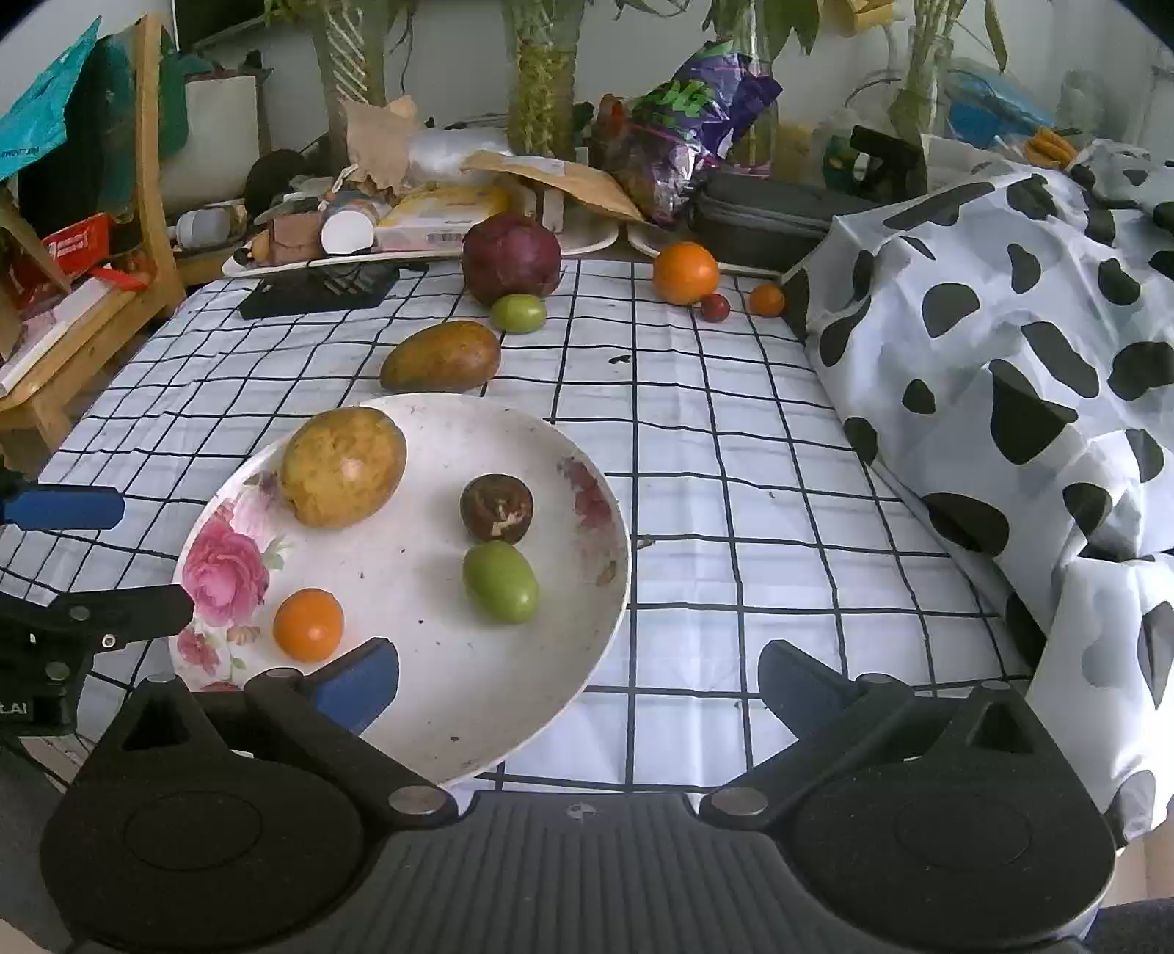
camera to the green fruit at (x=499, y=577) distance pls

approx. 20.9 centimeters

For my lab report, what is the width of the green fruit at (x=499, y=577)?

approx. 2.6 centimeters

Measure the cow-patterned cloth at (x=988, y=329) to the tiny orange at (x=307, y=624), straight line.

approx. 42.8 centimeters

